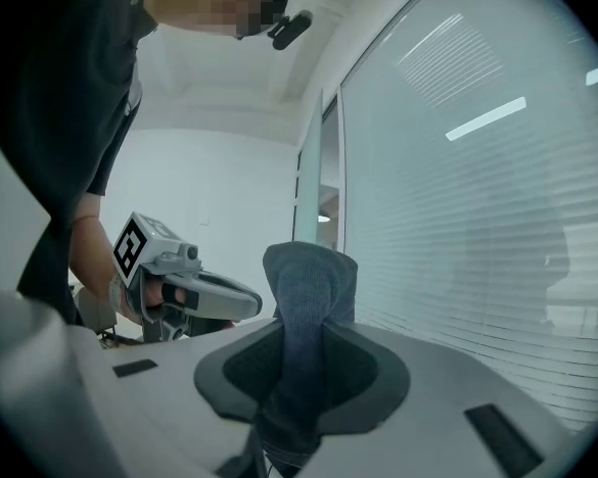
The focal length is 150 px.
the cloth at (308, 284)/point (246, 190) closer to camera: the cloth at (308, 284)
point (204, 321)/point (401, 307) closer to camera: point (204, 321)
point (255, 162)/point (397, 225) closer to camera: point (397, 225)
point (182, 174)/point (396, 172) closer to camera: point (396, 172)
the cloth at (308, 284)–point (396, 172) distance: 20.9 in
